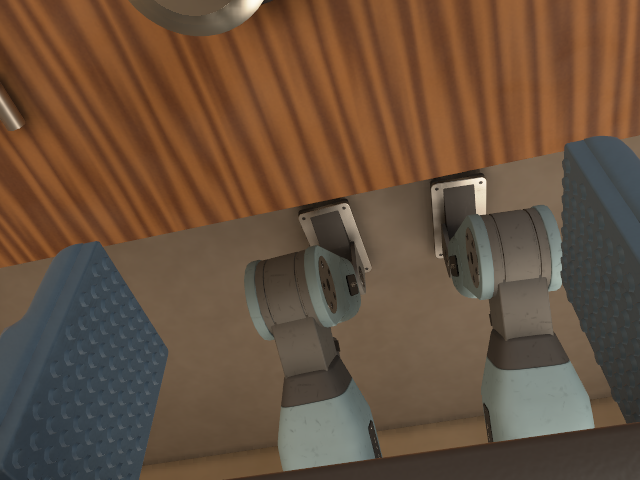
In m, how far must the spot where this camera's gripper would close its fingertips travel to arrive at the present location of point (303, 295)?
0.760

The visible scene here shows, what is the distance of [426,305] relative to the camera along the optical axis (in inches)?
63.67

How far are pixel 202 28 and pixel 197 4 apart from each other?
0.011m

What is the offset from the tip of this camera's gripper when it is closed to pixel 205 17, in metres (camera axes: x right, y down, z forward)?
(-0.047, -0.087, 0.091)

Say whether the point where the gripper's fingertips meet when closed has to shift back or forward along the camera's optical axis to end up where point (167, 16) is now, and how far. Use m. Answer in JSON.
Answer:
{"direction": "forward", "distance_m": 0.091}

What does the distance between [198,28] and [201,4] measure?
11 mm

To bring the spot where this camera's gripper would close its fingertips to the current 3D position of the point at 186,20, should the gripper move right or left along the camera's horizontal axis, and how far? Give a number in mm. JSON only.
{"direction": "left", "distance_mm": 54}

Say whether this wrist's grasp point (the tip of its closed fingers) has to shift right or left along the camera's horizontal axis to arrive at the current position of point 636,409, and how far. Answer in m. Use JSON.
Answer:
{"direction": "right", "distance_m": 0.048}

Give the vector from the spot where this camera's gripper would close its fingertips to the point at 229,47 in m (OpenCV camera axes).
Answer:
(-0.057, -0.118, 0.219)

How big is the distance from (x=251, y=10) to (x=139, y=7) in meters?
0.042

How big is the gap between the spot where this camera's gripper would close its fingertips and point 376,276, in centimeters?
142.4

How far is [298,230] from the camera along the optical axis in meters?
1.444

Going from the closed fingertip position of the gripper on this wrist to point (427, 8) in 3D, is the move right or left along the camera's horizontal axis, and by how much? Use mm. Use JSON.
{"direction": "right", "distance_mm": 57}

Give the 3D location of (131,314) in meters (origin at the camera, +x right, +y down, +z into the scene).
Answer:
(-0.042, 0.017, 0.134)

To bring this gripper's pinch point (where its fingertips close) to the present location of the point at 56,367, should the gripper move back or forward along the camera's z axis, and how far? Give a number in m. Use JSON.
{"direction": "back", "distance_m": 0.029}

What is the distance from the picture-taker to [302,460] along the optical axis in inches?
34.28

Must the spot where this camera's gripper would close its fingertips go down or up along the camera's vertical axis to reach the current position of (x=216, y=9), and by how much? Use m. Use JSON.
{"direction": "up", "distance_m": 0.089}

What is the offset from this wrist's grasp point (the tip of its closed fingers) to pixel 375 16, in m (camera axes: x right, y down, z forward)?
(0.028, -0.132, 0.209)

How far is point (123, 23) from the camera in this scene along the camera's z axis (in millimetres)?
341

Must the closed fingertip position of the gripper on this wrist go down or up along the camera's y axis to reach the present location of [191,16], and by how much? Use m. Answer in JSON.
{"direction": "up", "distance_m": 0.088}
